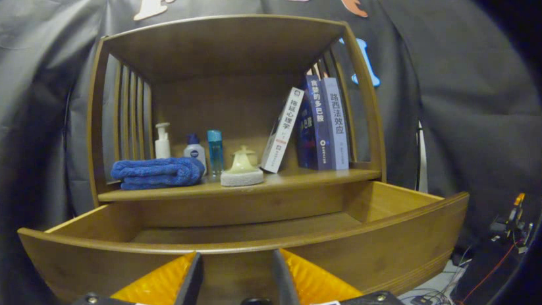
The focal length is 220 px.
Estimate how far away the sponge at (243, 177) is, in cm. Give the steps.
Physical span ≈ 7.0 cm
Opposite edges: (220, 179), (263, 177)
Apparent span = √((263 − 220)² + (179 − 177)²) = 43 px
Depth = focal length × physical span ÷ apparent span = 220 × 7.0 ÷ 43 = 35.8 cm
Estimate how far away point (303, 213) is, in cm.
46.3
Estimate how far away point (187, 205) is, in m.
0.456
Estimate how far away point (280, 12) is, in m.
0.716
